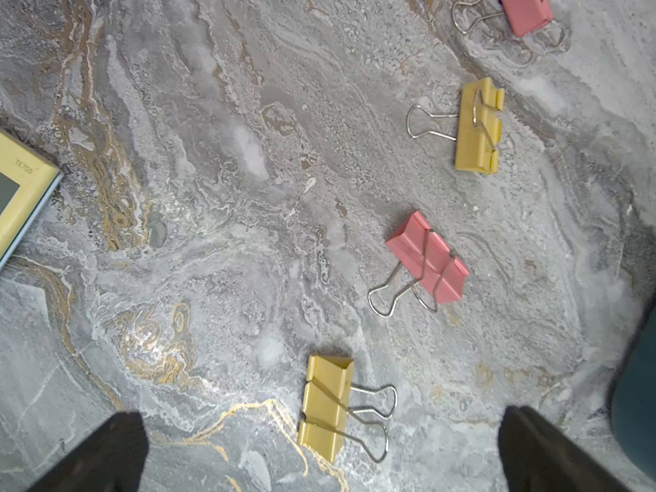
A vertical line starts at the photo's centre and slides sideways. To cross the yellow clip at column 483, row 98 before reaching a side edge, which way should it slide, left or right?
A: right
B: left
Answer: A
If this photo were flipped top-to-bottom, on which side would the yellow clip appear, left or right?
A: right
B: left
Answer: A
